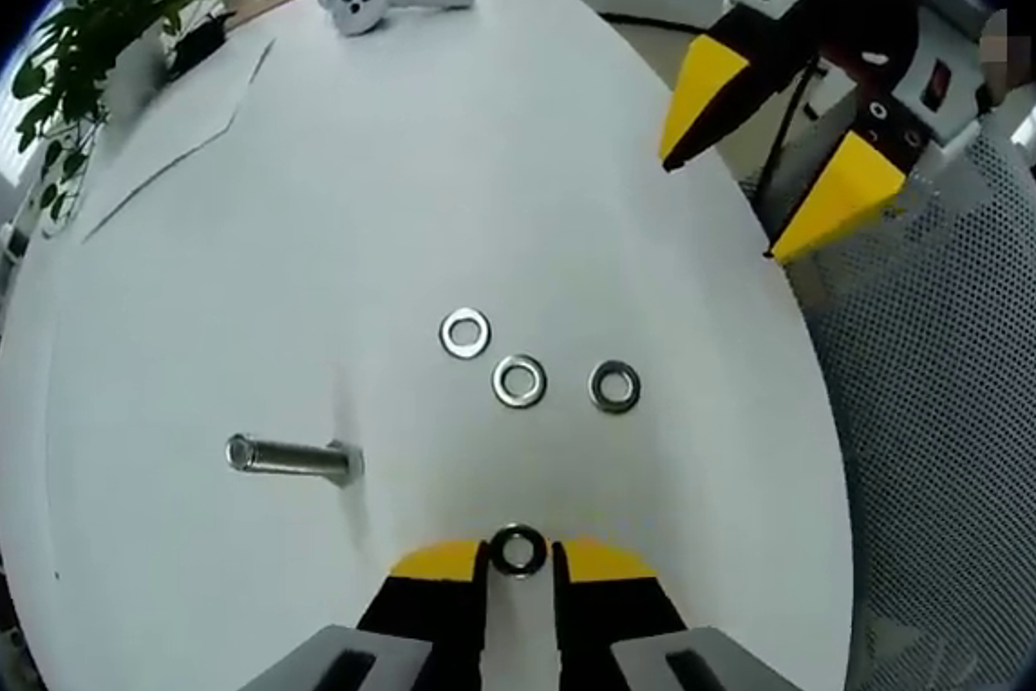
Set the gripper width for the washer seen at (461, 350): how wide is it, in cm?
Looks like 1.9 centimeters.

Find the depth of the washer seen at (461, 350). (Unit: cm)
It's roughly 14.2 centimeters from the lens.

